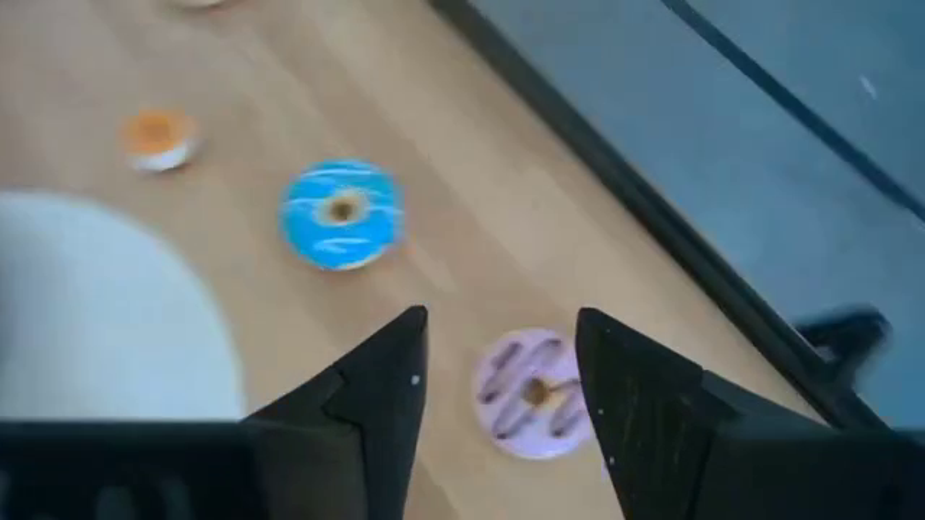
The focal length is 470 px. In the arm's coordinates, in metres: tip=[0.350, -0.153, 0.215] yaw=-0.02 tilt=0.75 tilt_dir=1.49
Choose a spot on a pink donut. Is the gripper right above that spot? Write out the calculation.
Pink donut: at (528, 393)
Where the gripper would land: (458, 412)
Offset right in the picture ~ 0.043 m
Offset up in the picture ~ 0.009 m
Picture right, in the arm's axes = (cos(yaw), sin(yaw)) = (cos(-0.02), sin(-0.02)) = (1.000, -0.020)
Picture up, in the arm's axes = (-sin(yaw), cos(yaw)) = (0.020, 1.000)
Move = offset right * picture right + offset up * picture up = 0.043 * (1.000, -0.020) + 0.009 * (0.020, 1.000) = (0.043, 0.008) m
New position = tip + move = (0.350, -0.153) + (0.043, 0.008) = (0.393, -0.145) m
Distance to move = sqrt(0.043**2 + 0.008**2) = 0.044 m
Lined up (within 0.02 m)? 0.044 >= 0.02, so no
